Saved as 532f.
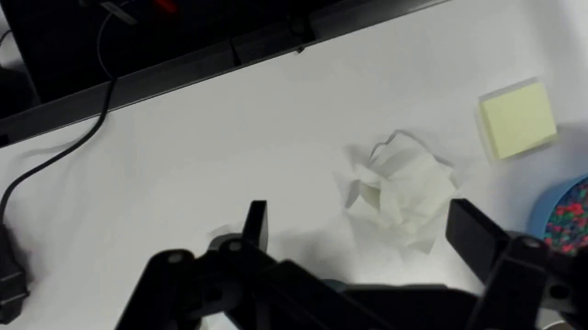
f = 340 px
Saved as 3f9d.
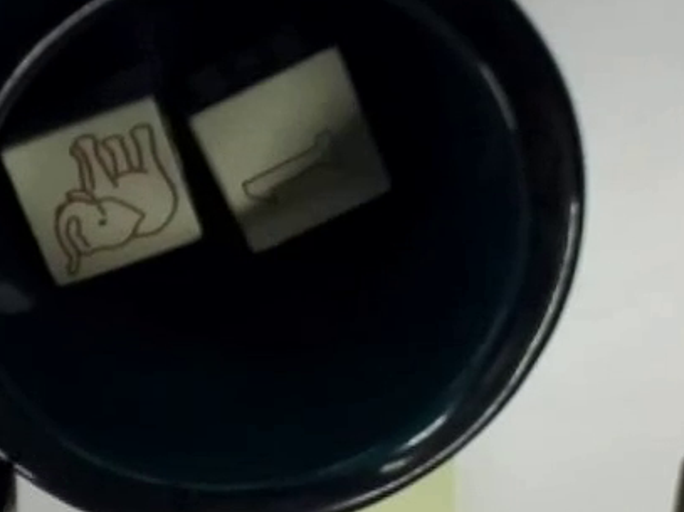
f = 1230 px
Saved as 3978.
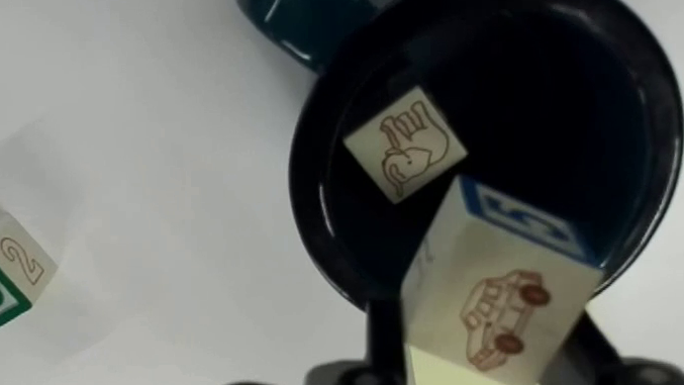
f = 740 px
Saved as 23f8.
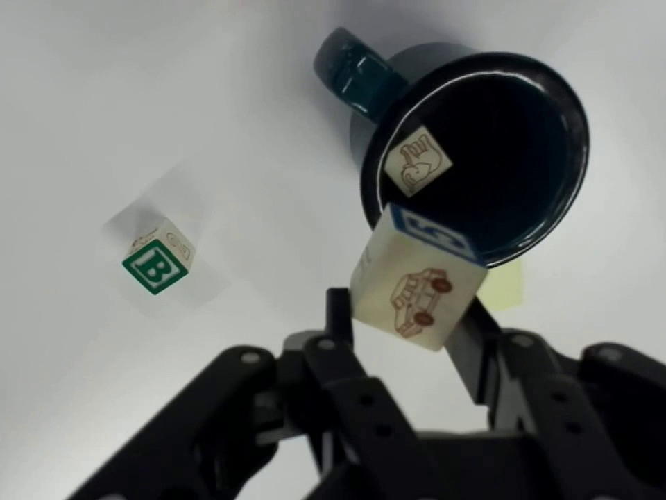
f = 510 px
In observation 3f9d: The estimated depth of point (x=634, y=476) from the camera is 33.8 centimeters.
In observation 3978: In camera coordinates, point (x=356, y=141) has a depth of 23.5 centimeters.
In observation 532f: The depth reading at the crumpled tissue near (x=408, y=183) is 43.2 centimeters.
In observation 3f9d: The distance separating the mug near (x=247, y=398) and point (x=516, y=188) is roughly 6.3 centimeters.
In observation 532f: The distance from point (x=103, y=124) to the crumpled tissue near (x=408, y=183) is 40.4 centimeters.
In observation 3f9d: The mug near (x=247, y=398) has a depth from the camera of 23.0 centimeters.
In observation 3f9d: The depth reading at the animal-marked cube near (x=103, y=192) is 22.3 centimeters.
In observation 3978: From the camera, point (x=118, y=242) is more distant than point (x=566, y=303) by 15.6 centimeters.
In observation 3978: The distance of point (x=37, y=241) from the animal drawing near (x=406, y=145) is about 16.2 centimeters.
